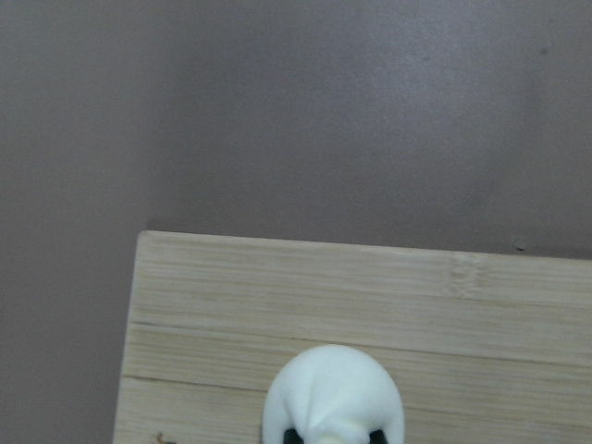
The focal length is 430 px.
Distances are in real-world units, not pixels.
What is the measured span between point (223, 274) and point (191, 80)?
0.105 meters

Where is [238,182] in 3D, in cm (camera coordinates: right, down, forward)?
(-2.9, -1.9, 21.3)

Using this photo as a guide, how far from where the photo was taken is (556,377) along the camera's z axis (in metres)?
0.170

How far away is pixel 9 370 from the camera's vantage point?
21.1cm

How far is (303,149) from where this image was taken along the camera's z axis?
0.697ft

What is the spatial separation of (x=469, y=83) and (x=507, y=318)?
0.369 ft

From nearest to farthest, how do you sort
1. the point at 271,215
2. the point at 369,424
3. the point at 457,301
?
the point at 369,424 → the point at 457,301 → the point at 271,215

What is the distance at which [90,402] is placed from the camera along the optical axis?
204 mm

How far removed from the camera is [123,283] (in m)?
0.211

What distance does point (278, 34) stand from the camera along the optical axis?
22.2cm

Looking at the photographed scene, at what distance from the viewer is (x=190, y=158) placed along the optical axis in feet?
0.712

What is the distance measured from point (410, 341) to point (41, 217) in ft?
0.627

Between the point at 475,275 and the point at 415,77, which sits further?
the point at 415,77

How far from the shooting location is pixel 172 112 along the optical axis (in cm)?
22.1

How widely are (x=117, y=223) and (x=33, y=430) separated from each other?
0.352 ft

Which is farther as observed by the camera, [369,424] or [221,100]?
[221,100]

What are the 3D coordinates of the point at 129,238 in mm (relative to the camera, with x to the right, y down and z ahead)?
(-84, 9, 214)

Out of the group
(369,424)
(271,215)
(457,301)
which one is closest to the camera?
(369,424)

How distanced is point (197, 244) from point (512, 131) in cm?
15.8

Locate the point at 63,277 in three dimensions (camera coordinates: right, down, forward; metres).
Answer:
(-0.117, 0.029, 0.215)

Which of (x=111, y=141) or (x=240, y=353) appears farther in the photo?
(x=111, y=141)

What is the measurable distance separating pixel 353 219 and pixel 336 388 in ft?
0.262

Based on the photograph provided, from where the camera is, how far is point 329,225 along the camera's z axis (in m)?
0.205
